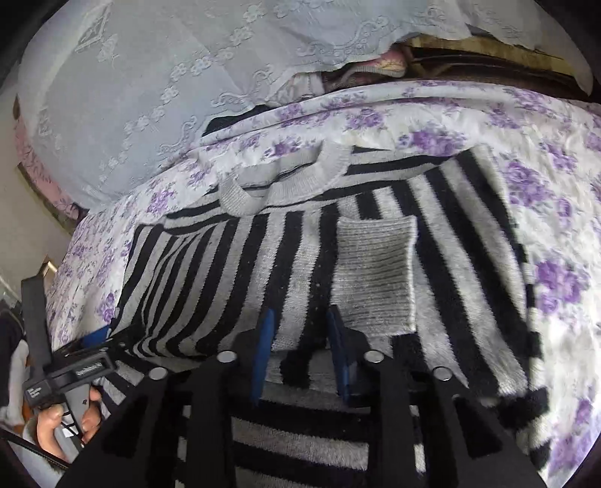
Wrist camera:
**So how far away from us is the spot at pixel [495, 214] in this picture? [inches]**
4 inches.

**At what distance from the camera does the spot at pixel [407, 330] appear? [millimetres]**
98 millimetres.

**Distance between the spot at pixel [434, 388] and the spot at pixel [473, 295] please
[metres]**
0.06 metres.

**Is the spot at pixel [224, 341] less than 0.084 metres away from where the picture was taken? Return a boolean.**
False

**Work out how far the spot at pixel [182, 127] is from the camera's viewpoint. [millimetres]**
449 millimetres.

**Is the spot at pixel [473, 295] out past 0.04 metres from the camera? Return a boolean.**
True

